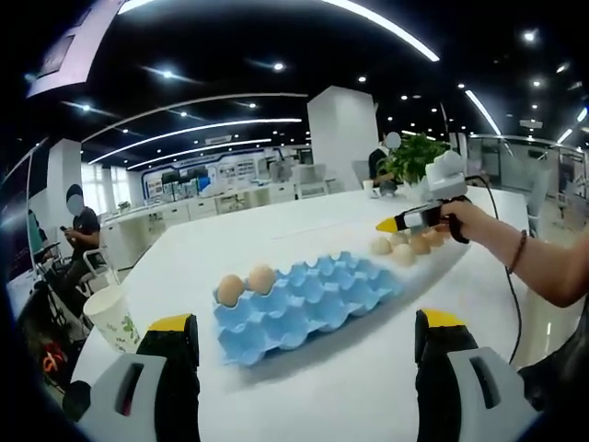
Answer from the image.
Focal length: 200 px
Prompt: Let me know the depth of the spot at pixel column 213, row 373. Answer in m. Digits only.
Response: 0.15

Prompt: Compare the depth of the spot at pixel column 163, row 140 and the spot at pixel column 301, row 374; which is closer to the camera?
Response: spot at pixel column 301, row 374

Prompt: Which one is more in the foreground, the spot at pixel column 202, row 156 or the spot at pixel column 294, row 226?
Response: spot at pixel column 294, row 226

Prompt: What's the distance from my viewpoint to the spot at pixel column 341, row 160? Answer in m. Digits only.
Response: 3.55

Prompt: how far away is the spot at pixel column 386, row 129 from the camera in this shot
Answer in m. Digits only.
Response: 4.72

